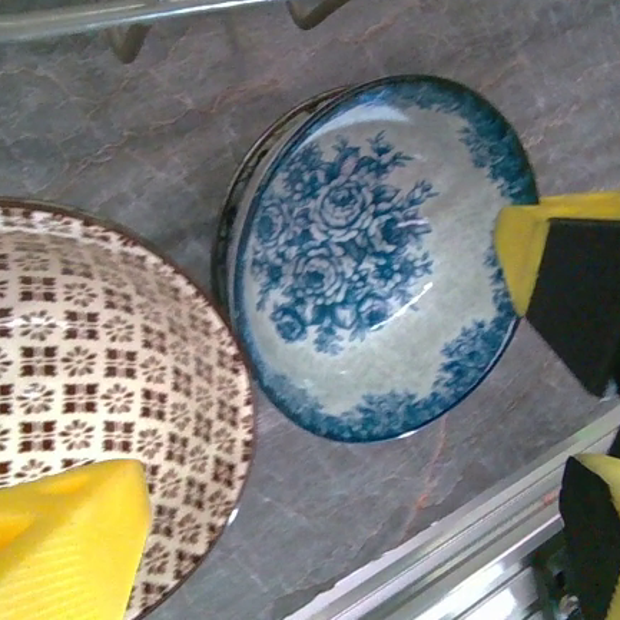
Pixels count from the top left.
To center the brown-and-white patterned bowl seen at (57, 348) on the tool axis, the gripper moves 9.3 centimeters left and 2.5 centimeters down.
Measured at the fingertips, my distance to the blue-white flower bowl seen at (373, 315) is 13.1 centimeters.
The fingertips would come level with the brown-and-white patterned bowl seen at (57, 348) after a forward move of 7.9 centimeters.
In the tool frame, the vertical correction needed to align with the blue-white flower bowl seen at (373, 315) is 3.8 centimeters down.
